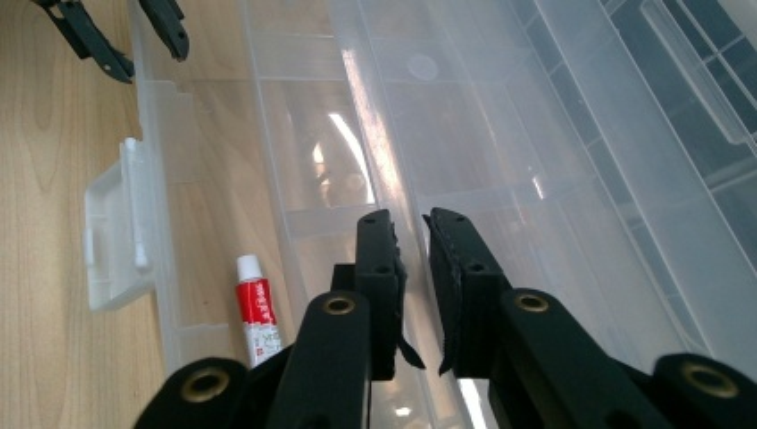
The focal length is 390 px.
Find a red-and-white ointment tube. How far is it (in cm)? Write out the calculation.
Location: (254, 290)
Opposite edges: (242, 312), (271, 306)
Span in the image = √((271 − 242)² + (312 − 306)²) = 30 px
Physical span ≈ 1.8 cm
Depth = focal length × physical span ÷ span in the image = 390 × 1.8 ÷ 30 = 23.4 cm
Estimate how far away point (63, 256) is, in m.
0.231
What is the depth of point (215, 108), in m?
0.307
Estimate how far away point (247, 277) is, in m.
0.241
